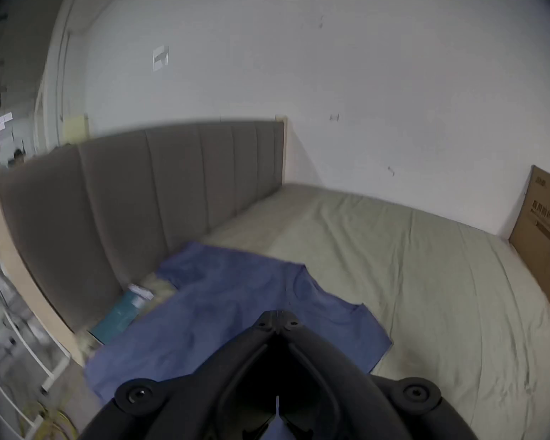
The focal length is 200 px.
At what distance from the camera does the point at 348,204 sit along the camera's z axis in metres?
0.889

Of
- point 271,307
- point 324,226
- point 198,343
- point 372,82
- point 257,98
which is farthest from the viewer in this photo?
point 257,98

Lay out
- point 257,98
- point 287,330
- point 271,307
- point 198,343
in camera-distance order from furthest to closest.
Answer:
point 257,98, point 271,307, point 198,343, point 287,330

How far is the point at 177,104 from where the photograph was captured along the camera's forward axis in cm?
125.8

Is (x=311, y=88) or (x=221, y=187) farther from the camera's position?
(x=311, y=88)

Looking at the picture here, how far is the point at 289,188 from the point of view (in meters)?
1.063

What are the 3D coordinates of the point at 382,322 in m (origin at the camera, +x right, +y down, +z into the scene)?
(0.217, 0.204, 0.334)

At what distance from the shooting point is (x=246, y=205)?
0.802 metres

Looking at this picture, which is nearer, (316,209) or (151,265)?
(151,265)

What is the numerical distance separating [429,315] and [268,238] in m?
0.488

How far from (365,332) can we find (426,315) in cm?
17.1

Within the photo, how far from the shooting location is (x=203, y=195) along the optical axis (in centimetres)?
56.4

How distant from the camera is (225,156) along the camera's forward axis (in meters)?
0.613

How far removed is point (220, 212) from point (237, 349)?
0.615m

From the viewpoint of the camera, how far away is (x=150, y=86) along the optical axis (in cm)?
129.0

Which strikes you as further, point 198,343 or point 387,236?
point 387,236

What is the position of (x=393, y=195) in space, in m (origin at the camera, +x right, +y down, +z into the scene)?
(0.630, -0.135, 0.954)

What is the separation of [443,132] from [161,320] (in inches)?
50.03

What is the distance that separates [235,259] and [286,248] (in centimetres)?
14.9

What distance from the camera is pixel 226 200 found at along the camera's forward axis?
0.672 metres

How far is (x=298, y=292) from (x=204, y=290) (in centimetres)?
20.0

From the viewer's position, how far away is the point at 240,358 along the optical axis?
6.4 cm

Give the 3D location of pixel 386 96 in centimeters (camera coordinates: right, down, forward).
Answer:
(53.9, -60.5, 77.1)
